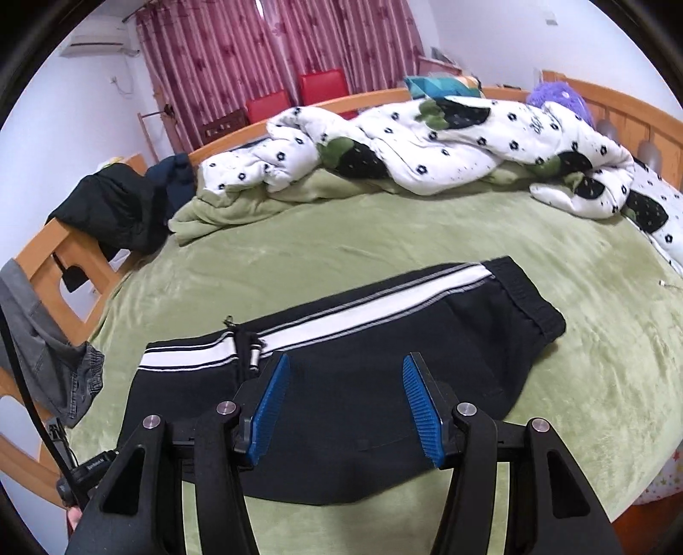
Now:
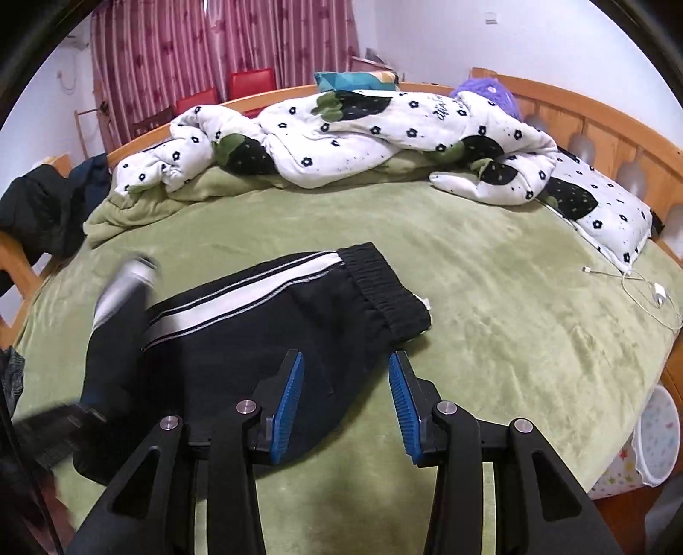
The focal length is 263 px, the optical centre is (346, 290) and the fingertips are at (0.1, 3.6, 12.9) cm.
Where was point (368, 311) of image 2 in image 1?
[526, 320]
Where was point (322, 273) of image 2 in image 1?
[475, 285]
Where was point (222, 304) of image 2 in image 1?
[376, 309]
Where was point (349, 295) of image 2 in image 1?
[506, 305]
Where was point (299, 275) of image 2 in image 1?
[454, 285]
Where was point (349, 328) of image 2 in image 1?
[507, 335]
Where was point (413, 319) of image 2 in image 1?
[557, 328]
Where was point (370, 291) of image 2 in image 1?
[521, 303]
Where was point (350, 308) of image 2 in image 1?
[507, 317]
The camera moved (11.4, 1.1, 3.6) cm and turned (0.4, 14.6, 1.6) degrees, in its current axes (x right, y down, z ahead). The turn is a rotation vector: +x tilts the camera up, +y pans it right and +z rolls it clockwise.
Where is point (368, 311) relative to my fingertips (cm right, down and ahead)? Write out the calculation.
Same point in image 1: (526, 320)
Lens distortion: too large to triangulate
Depth ~ 25.8 cm
Right of the camera = (x - centre x) * depth / focal length = (368 - 346) * 25.8 / 263 = 2.2 cm
Down from the camera = (y - centre y) * depth / focal length = (311 - 290) * 25.8 / 263 = 2.1 cm
Offset = (right, down, depth) - fingertips = (2.2, 2.1, 25.8) - (0.1, 3.6, 12.9) = (2.1, -1.5, 12.9) cm
Between the fingers? no
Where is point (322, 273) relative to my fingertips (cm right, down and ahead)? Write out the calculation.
Same point in image 1: (475, 285)
Lens distortion: too large to triangulate
Depth ~ 31.7 cm
Right of the camera = (x - centre x) * depth / focal length = (322 - 346) * 31.7 / 263 = -2.9 cm
Down from the camera = (y - centre y) * depth / focal length = (273 - 290) * 31.7 / 263 = -2.0 cm
Offset = (right, down, depth) - fingertips = (-2.9, -2.0, 31.7) - (0.1, 3.6, 12.9) = (-3.0, -5.6, 18.8) cm
Between the fingers? no
